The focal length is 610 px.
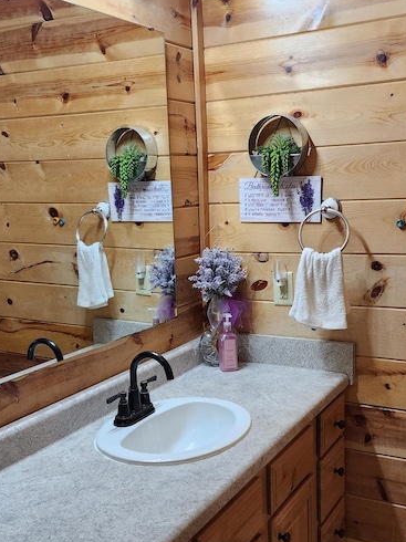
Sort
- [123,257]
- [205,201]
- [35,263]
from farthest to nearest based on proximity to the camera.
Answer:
[205,201], [123,257], [35,263]

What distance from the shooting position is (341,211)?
1931 mm

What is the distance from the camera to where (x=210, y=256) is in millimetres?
2033

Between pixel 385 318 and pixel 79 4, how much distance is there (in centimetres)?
126

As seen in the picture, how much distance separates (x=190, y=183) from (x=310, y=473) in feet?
3.38

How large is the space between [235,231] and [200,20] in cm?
71

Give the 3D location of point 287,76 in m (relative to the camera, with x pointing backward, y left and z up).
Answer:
(-1.97, -0.27, 0.61)

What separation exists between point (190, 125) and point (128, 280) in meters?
0.62

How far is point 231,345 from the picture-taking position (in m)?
2.02

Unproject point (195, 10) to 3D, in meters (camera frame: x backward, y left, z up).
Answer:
(-2.09, 0.03, 0.86)

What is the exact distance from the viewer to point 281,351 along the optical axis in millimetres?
2068

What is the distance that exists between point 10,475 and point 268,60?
1.45m

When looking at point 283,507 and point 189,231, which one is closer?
point 283,507

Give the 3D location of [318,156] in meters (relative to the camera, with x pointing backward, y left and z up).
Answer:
(-1.95, -0.36, 0.36)

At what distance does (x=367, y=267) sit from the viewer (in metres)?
1.91

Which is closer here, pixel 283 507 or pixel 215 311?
pixel 283 507

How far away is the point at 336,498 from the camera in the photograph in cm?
197

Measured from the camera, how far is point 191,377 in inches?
77.5

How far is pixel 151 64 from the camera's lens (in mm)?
1905

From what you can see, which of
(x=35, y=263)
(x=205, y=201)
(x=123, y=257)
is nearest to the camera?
(x=35, y=263)

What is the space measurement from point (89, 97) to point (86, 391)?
2.61 ft

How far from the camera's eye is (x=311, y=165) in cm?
196
